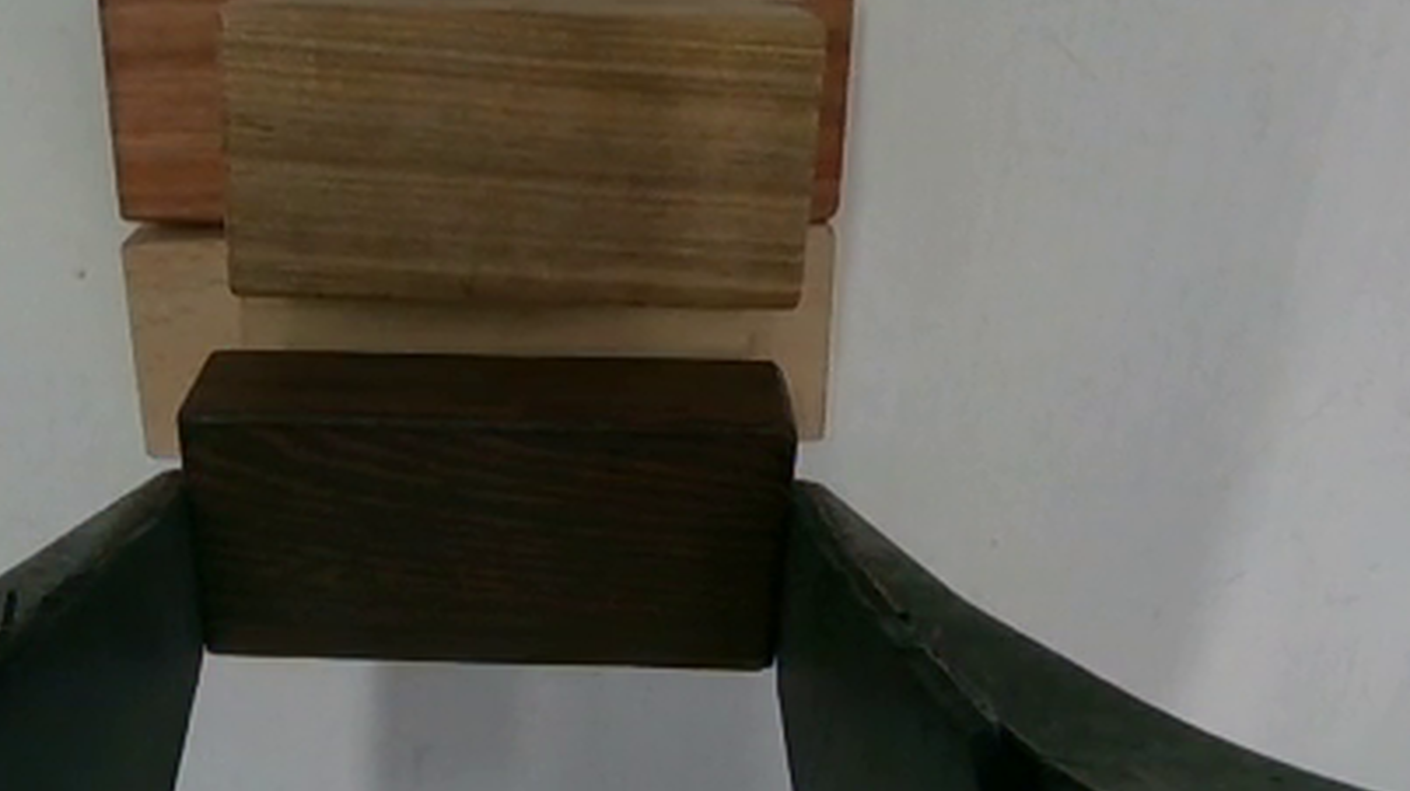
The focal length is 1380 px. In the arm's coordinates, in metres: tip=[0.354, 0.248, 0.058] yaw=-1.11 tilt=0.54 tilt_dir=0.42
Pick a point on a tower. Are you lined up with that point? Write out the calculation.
Tower: pixel (519, 145)
Spot straight below the gripper: (489, 506)
Error right in the image: about 0.003 m
Error up in the image: about 0.038 m
Image right, in the arm's axes = (cos(yaw), sin(yaw)) = (cos(-1.11), sin(-1.11)) = (0.445, -0.896)
Image up, in the arm's axes = (-sin(yaw), cos(yaw)) = (0.896, 0.445)
Move = error right * image right + error up * image up = 0.003 * (0.445, -0.896) + 0.038 * (0.896, 0.445) = (0.035, 0.014) m
New position = tip + move = (0.354, 0.248) + (0.035, 0.014) = (0.389, 0.262) m
Length of the move = sqrt(0.035^2 + 0.014^2) = 0.038 m
Lined up (within 0.02 m)? 0.038 >= 0.02, so no
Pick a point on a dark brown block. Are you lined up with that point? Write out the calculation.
Dark brown block: pixel (488, 509)
Spot straight below the gripper: (489, 506)
Error right in the image: about 0.000 m
Error up in the image: about 0.005 m
Image right, in the arm's axes = (cos(yaw), sin(yaw)) = (cos(-1.11), sin(-1.11)) = (0.445, -0.896)
Image up, in the arm's axes = (-sin(yaw), cos(yaw)) = (0.896, 0.445)
Move = error right * image right + error up * image up = 0.000 * (0.445, -0.896) + 0.005 * (0.896, 0.445) = (0.004, 0.002) m
New position = tip + move = (0.354, 0.248) + (0.004, 0.002) = (0.358, 0.250) m
Length of the move = sqrt(0.004^2 + 0.002^2) = 0.004 m
Lined up (within 0.02 m)? 0.004 < 0.02, so yes
